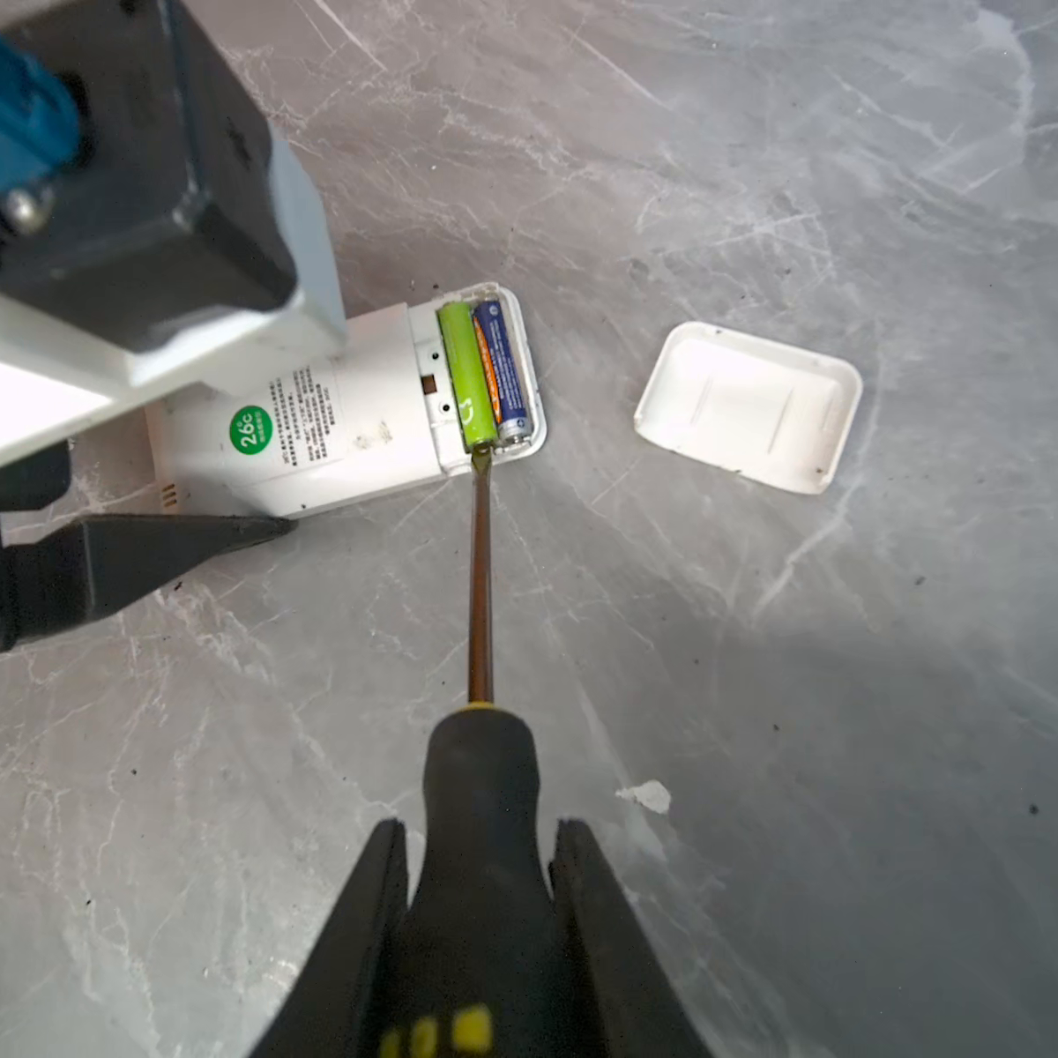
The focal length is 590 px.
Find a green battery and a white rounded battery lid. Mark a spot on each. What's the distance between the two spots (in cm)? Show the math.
Green battery: at (466, 381), depth ~ 18.5 cm
White rounded battery lid: at (748, 407), depth ~ 17.6 cm
Gap across the image ~ 8.4 cm
Depth gap = 18.5 - 17.6 = 0.9 cm
Straight-line distance = sqrt(gap across the image**2 + depth gap**2) = sqrt(8.4**2 + 0.9**2) = 8.4 cm
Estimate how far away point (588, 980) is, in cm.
6.4
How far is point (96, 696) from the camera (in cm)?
20.4
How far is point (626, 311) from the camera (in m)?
0.201
